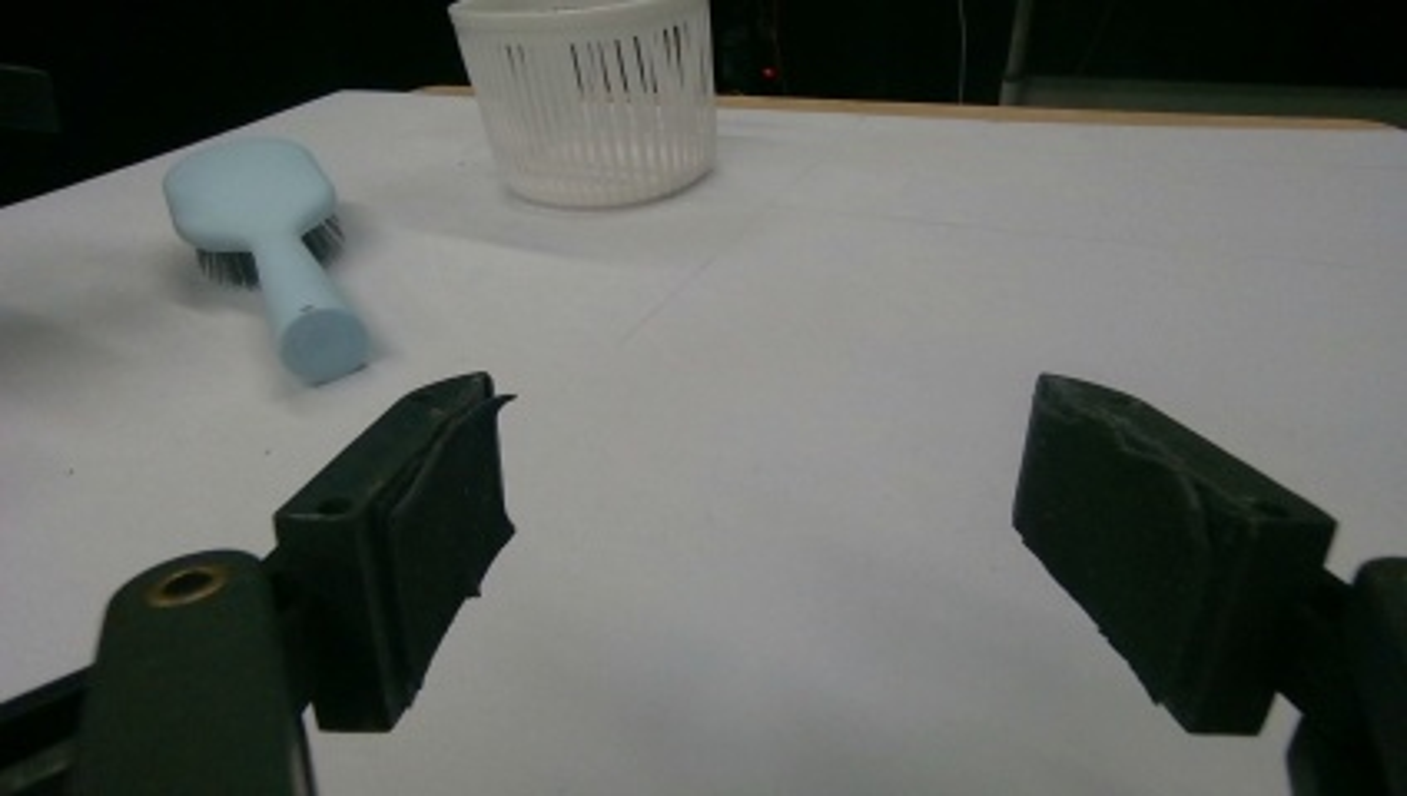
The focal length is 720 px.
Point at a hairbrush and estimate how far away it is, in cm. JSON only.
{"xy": [273, 250], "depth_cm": 29.6}
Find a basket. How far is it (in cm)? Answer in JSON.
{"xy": [585, 101], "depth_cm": 33.6}
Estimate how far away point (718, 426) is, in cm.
22.3
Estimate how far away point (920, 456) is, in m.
0.20
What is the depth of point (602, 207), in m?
0.37
